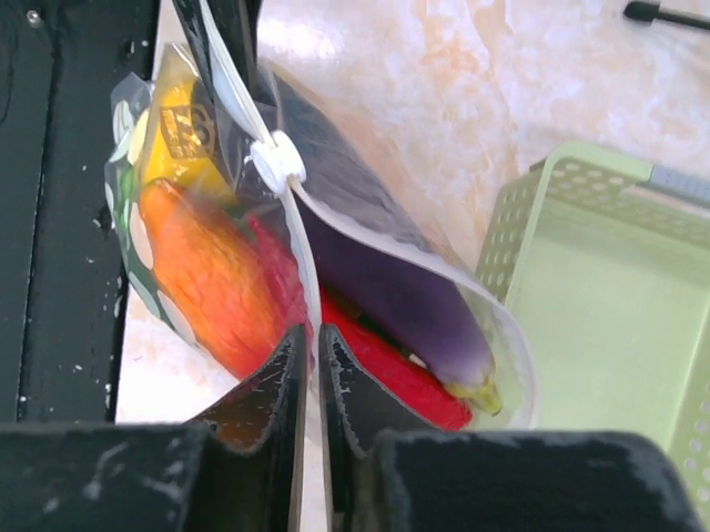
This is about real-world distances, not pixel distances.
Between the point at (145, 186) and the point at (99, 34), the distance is 205 mm.
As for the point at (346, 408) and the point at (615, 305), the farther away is the point at (615, 305).
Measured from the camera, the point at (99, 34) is 325 mm away.
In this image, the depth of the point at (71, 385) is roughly 328 mm.
